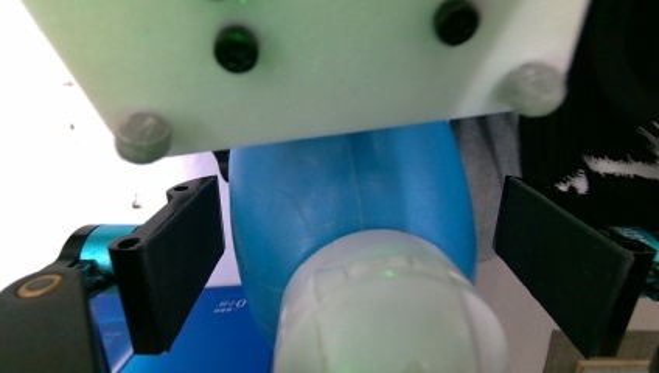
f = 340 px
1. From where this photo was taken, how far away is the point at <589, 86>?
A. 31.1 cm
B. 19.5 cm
A
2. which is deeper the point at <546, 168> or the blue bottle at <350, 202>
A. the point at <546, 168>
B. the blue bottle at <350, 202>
A
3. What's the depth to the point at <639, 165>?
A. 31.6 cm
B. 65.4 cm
A
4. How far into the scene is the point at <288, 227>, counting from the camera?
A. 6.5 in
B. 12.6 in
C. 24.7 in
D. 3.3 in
D
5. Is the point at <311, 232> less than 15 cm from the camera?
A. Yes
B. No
A
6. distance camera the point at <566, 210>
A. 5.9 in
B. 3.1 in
B
